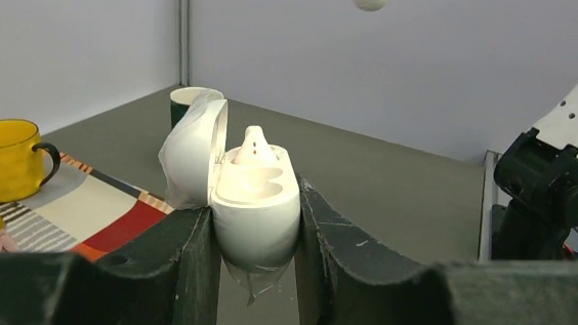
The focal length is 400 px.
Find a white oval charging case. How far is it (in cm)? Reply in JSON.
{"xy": [253, 200], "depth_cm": 10.1}
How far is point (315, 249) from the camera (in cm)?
8.1
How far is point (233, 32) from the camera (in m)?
0.950
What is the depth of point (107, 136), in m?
0.727
